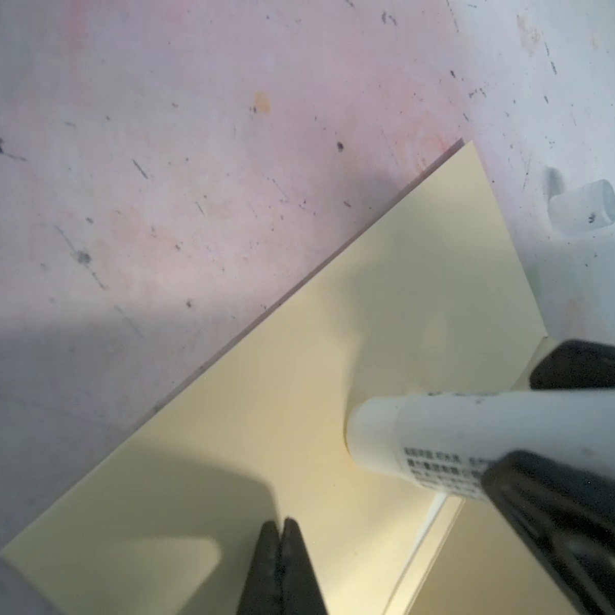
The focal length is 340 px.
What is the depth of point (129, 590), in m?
0.080
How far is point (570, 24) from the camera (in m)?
0.258
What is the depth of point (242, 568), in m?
0.094
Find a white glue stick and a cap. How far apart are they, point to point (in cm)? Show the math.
White glue stick: at (463, 431), depth ≈ 8.1 cm
Cap: at (581, 210), depth ≈ 20.1 cm
Difference across the image ≈ 16.1 cm
Depth difference = 20.1 − 8.1 = 12.0 cm
Total distance = √(difference across the image² + depth difference²) = √(16.1² + 12.0²) = 20.1 cm
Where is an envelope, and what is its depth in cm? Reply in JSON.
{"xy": [266, 405], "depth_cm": 10.1}
